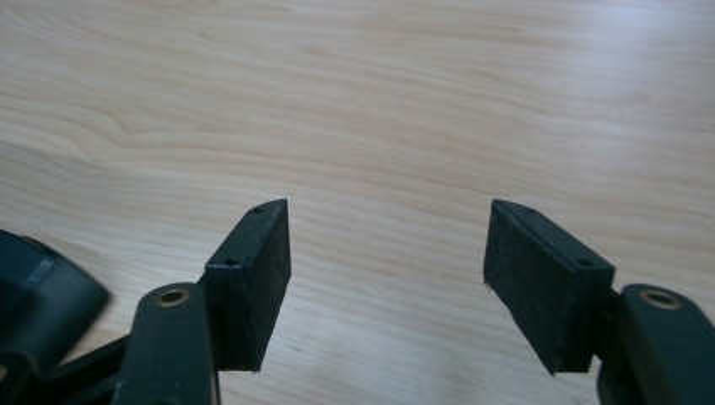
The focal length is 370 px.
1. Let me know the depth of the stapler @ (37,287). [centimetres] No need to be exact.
Close to 14 centimetres.
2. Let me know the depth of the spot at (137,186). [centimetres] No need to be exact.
Close to 19 centimetres.
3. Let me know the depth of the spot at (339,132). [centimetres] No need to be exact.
Close to 20 centimetres.
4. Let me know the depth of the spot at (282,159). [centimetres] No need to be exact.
Close to 19 centimetres.
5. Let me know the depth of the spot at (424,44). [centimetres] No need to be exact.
Close to 25 centimetres.
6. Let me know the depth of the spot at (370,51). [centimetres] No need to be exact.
Close to 25 centimetres.
